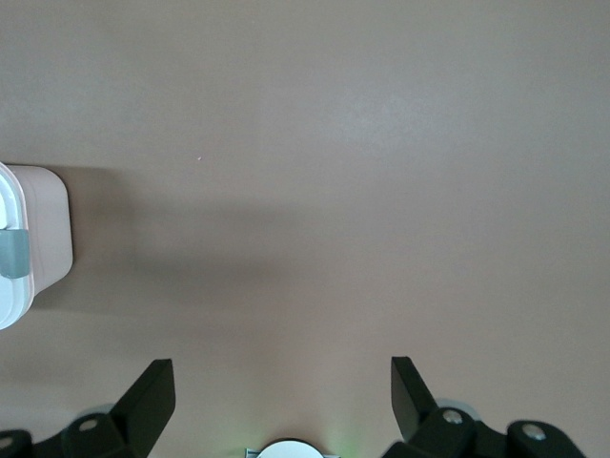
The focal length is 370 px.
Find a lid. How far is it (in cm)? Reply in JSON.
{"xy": [15, 272], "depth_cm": 48.5}
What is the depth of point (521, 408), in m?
0.684
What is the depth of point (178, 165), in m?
0.608
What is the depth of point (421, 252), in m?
0.628
